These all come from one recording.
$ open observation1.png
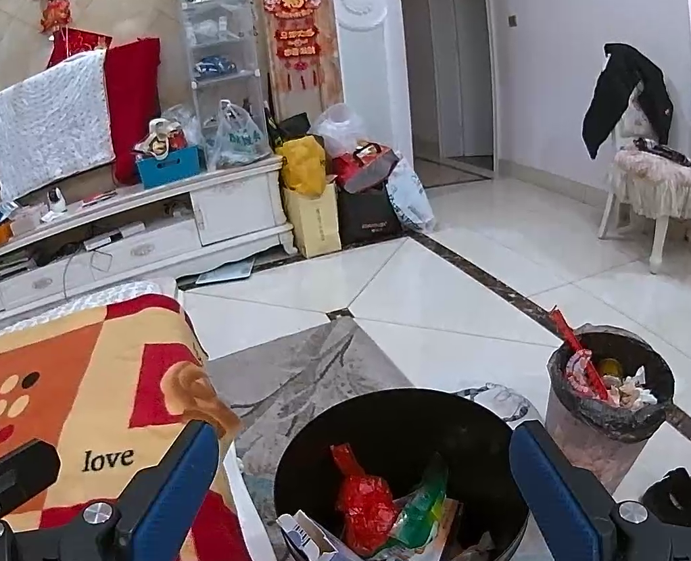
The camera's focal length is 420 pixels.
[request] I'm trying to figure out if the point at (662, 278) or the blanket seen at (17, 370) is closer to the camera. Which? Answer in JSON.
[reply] {"answer": "blanket seen at (17, 370)"}
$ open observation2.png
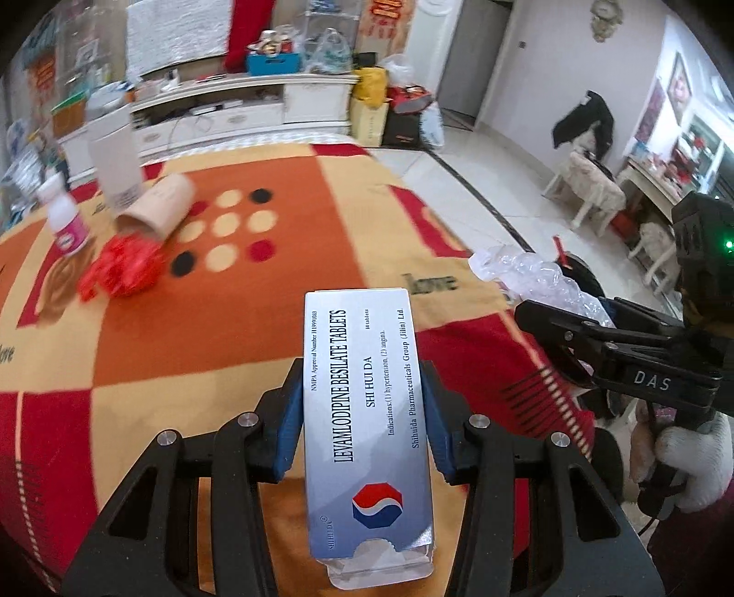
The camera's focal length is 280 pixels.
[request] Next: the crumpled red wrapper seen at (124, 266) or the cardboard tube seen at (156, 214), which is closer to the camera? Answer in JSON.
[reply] {"answer": "crumpled red wrapper"}
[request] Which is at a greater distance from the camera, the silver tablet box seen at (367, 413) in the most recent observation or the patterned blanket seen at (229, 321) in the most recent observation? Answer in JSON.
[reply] {"answer": "patterned blanket"}
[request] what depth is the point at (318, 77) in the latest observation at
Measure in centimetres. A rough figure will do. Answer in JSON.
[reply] {"answer_cm": 122}
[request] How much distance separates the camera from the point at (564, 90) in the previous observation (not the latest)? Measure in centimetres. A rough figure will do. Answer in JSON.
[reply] {"answer_cm": 237}
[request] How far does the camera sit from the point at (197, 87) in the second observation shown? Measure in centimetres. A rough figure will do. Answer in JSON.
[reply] {"answer_cm": 100}
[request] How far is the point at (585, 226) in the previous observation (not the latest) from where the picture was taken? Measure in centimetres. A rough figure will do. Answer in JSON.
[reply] {"answer_cm": 207}
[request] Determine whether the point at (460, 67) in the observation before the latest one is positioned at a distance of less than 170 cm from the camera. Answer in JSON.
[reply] {"answer": false}
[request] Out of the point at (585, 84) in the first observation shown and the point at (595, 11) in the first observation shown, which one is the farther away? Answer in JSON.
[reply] {"answer": "point at (585, 84) in the first observation shown"}
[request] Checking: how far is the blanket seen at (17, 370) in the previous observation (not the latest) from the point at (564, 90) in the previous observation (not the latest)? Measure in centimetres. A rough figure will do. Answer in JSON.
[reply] {"answer_cm": 310}
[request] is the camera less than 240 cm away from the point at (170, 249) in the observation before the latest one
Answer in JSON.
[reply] {"answer": true}
